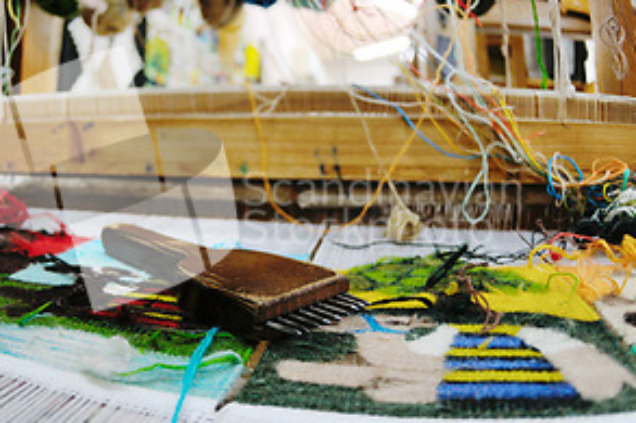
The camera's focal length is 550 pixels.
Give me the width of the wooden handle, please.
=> Somewhere near 34 millimeters.
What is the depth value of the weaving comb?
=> The depth is 388 millimeters.
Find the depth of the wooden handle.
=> 484 millimeters, roughly.
